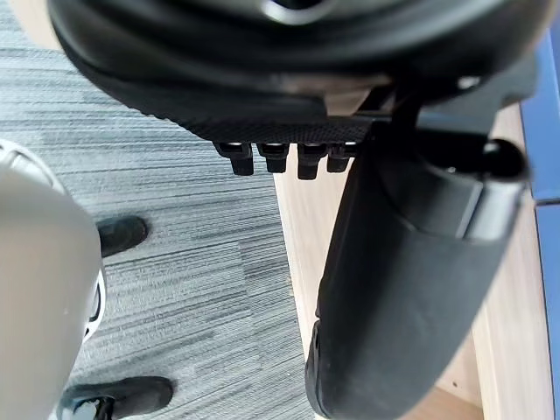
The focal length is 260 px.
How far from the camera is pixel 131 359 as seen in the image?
50.6cm

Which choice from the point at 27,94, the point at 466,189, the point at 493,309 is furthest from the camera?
the point at 27,94

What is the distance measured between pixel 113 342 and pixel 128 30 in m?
0.609

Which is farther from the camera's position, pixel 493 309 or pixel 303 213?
pixel 303 213

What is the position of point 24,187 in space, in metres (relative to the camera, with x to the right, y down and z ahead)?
(-0.170, -0.022, 0.164)

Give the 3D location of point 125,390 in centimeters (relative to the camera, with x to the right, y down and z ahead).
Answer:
(-30.8, 31.5, 48.2)

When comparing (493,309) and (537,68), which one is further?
(493,309)

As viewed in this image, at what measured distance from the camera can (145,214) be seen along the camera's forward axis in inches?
20.89

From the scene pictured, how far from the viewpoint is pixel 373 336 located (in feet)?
0.175

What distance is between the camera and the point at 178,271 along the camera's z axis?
0.551 m

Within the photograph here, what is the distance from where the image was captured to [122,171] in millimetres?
518

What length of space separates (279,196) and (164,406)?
1.657 feet

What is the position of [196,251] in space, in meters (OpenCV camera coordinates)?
(-0.207, 0.064, 0.568)

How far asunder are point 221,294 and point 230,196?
0.225 meters

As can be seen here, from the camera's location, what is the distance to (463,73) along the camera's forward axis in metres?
0.044

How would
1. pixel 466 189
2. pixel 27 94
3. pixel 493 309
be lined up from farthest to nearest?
pixel 27 94, pixel 493 309, pixel 466 189

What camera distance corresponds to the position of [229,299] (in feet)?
1.950

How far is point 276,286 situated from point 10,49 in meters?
0.686

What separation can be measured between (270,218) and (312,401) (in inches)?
22.69

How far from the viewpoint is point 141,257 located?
1.716ft

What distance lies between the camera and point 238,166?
134 mm

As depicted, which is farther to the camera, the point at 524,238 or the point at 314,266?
the point at 314,266

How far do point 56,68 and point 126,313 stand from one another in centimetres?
47.8
